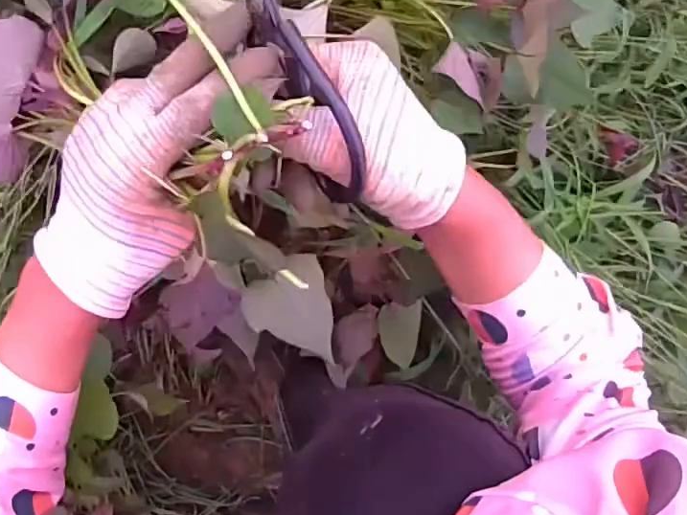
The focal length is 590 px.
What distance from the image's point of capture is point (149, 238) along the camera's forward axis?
27.9 cm

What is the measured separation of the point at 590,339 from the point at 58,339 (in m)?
0.319

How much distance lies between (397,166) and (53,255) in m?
0.183

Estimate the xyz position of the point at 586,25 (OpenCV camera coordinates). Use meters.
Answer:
(0.198, -0.178, 0.417)

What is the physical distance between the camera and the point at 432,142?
295 mm

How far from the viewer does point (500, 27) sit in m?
0.414

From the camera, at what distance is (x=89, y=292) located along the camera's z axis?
0.282 m

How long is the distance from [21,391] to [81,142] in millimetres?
146

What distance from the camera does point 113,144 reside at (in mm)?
252

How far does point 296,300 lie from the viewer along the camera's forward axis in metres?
0.404

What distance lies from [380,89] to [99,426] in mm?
301

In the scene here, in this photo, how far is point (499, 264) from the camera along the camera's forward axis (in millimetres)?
340

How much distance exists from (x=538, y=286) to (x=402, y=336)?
16.1 cm

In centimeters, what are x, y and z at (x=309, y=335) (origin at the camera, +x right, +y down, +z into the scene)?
(-2.4, 5.5, 41.8)

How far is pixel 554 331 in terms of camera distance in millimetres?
350

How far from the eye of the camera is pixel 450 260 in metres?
0.353

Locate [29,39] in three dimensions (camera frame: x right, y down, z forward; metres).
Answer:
(-0.212, -0.144, 0.339)
